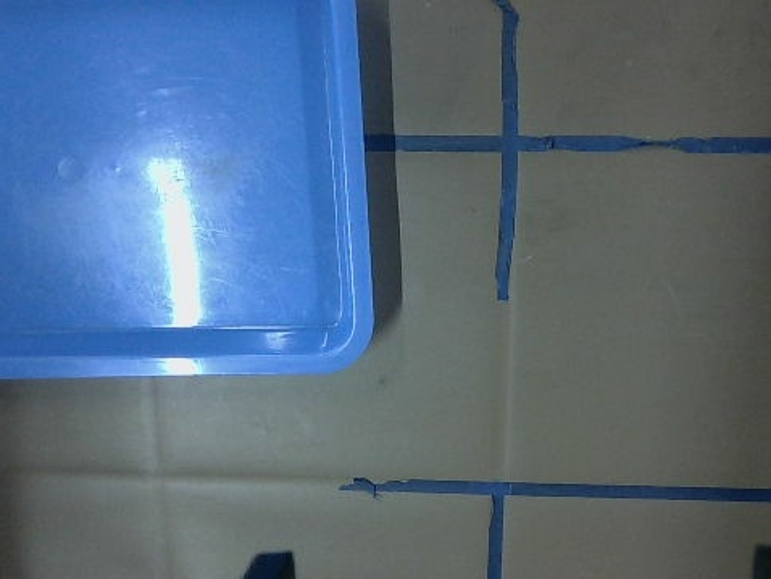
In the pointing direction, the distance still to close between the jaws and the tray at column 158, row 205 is 33.9 cm.
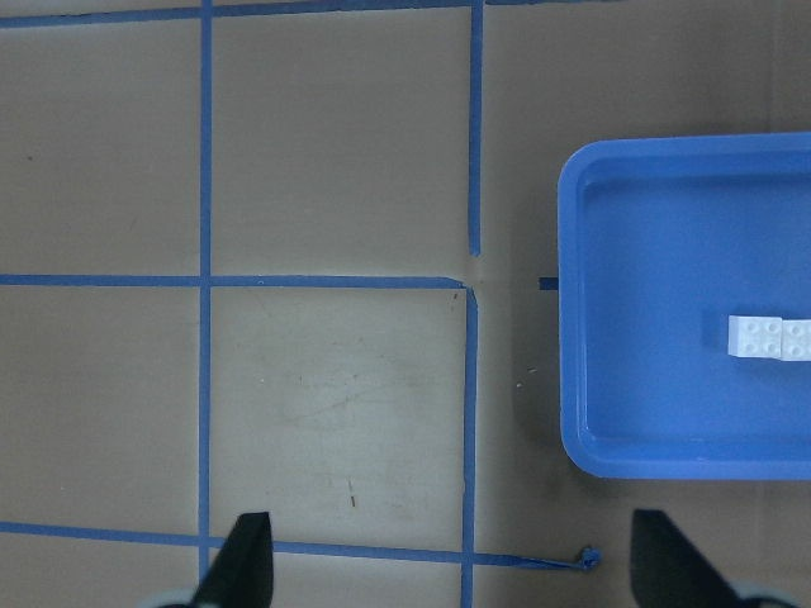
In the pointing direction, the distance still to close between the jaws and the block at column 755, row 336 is 30.3 cm.
